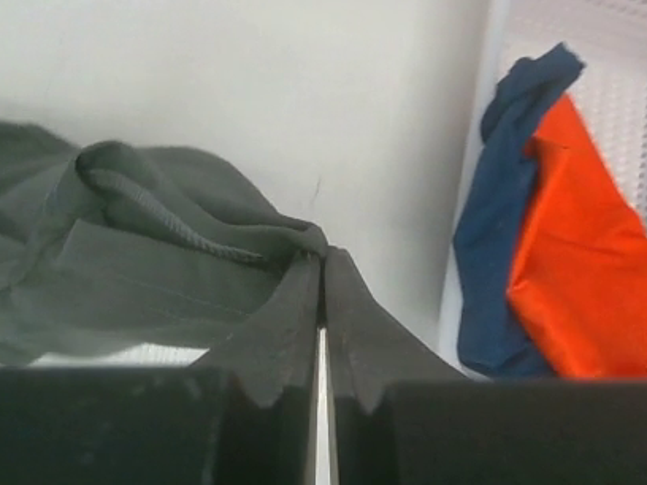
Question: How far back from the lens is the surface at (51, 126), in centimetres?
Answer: 47.6 centimetres

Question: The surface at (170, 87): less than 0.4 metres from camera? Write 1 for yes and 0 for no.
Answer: 0

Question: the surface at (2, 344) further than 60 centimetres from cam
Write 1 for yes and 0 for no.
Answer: 0

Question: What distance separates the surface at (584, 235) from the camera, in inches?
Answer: 20.0 inches

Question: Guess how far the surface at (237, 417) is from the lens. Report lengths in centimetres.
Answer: 4.2 centimetres

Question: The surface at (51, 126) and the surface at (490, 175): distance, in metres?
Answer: 0.334 metres

